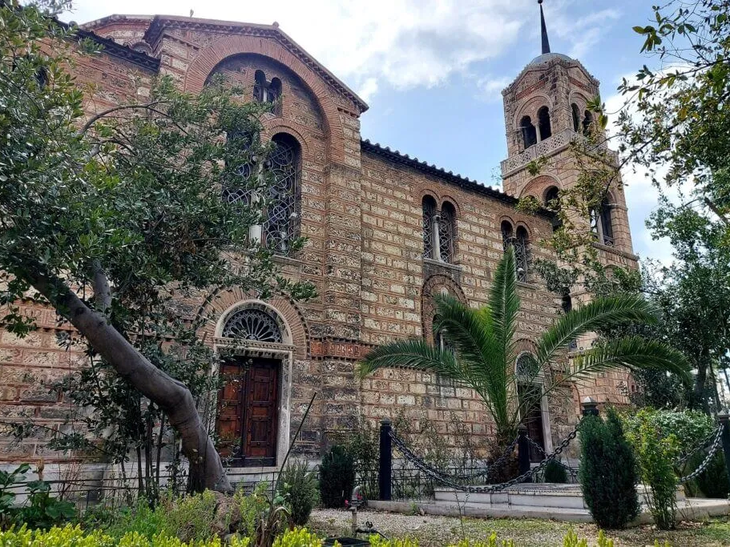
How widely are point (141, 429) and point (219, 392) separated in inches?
101

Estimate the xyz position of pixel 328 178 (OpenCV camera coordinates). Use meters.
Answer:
(-0.75, -2.00, 11.49)

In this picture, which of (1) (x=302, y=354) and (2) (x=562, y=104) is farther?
(2) (x=562, y=104)

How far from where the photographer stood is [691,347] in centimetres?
1279

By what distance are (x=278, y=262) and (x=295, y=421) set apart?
116 inches

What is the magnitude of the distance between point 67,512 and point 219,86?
6.21m

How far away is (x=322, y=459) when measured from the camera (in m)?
9.33

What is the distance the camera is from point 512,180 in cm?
1995

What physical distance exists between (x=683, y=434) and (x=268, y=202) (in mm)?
9069

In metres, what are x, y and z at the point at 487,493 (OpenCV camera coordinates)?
(1.83, 3.29, 8.18)

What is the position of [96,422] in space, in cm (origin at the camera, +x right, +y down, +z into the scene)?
(-327, 181, 669)

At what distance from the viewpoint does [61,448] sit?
258 inches

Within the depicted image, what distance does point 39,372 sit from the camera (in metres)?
7.77

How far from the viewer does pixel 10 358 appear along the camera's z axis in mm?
7607

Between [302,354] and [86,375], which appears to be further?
[302,354]

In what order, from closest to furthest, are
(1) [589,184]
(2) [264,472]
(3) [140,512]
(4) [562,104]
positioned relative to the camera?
(3) [140,512] → (1) [589,184] → (2) [264,472] → (4) [562,104]

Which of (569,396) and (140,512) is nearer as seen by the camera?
(140,512)

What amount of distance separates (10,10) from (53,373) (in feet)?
15.8

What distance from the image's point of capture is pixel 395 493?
918 cm

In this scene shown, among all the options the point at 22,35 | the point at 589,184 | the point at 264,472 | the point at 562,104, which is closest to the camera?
the point at 22,35

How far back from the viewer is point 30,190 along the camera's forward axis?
4.75 metres

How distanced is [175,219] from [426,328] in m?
7.32

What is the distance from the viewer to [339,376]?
10.3m
